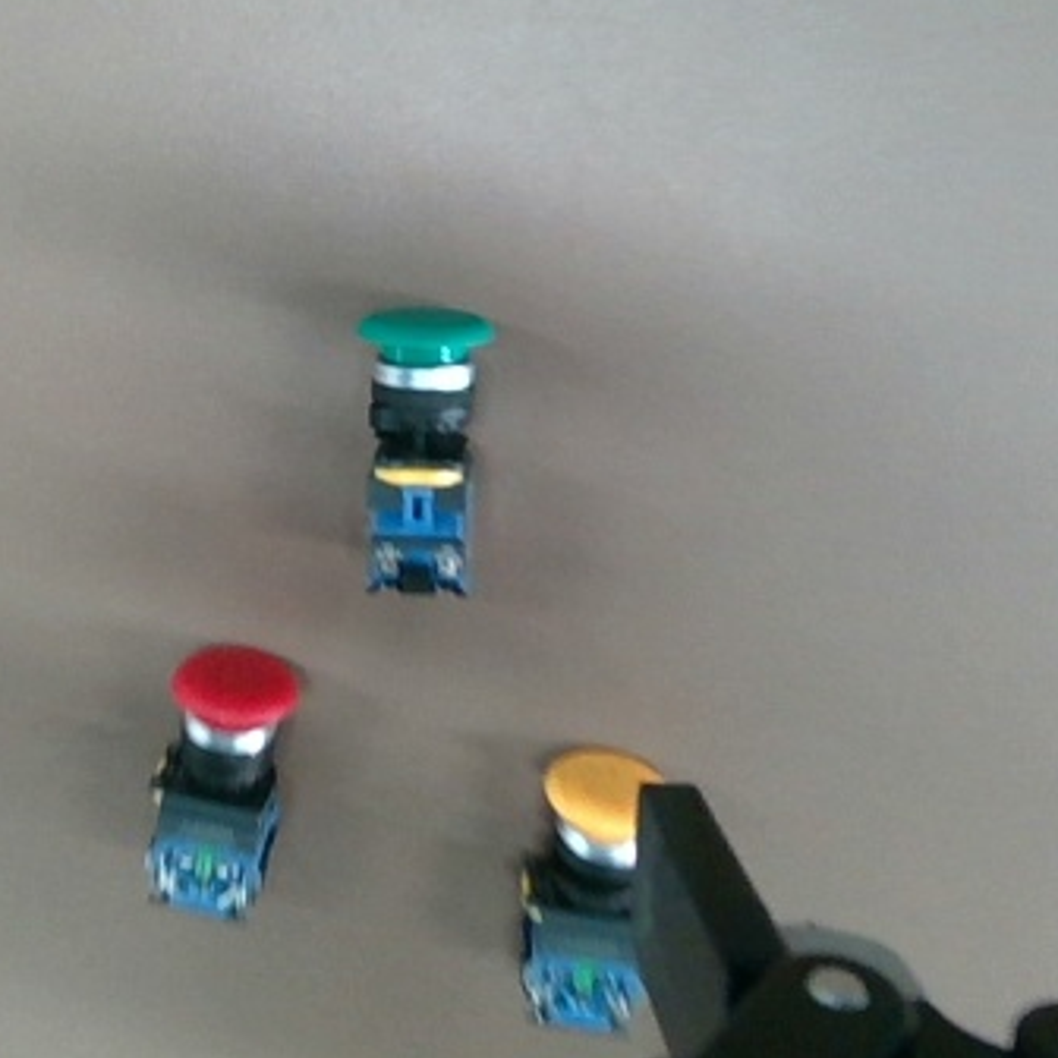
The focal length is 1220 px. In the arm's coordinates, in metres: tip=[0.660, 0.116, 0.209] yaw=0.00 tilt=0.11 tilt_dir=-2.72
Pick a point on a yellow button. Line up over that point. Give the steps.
Yellow button: at (590, 782)
Going straight down, the gripper lands at: (389, 482)
Error right in the picture ≈ 0.058 m
Error up in the picture ≈ -0.100 m
Picture right, in the arm's axes = (cos(yaw), sin(yaw)) = (cos(0.00), sin(0.00)) = (1.000, 0.000)
Picture up, in the arm's axes = (-sin(yaw), cos(yaw)) = (0.000, 1.000)
Move = error right · picture right + error up · picture up = 0.058 · (1.000, 0.000) + (-0.100) · (0.000, 1.000) = (0.058, -0.100) m
New position = tip + move = (0.660, 0.116) + (0.058, -0.100) = (0.718, 0.016) m
Distance to move = √(0.058² + (-0.100)²) = 0.116 m
Lined up already (within 0.02 m)? 0.116 ≥ 0.02, so no
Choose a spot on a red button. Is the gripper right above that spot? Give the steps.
Red button: at (231, 688)
Going straight down, the gripper lands at: (389, 482)
Error right in the picture ≈ -0.050 m
Error up in the picture ≈ -0.069 m
Picture right, in the arm's axes = (cos(yaw), sin(yaw)) = (cos(0.00), sin(0.00)) = (1.000, 0.000)
Picture up, in the arm's axes = (-sin(yaw), cos(yaw)) = (0.000, 1.000)
Move = error right · picture right + error up · picture up = -0.050 · (1.000, 0.000) + (-0.069) · (0.000, 1.000) = (-0.050, -0.069) m
New position = tip + move = (0.660, 0.116) + (-0.050, -0.069) = (0.610, 0.047) m
Distance to move = √((-0.050)² + (-0.069)²) = 0.085 m
Lined up (within 0.02 m)? 0.085 ≥ 0.02, so no
